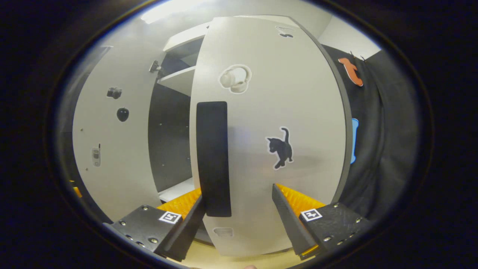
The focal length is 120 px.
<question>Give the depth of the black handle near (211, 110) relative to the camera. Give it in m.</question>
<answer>0.112 meters</answer>
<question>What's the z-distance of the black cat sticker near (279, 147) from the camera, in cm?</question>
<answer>14.9 centimeters</answer>
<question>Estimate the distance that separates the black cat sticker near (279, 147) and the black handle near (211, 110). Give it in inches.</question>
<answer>3.9 inches</answer>
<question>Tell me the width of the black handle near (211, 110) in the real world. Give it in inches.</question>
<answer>1.2 inches</answer>
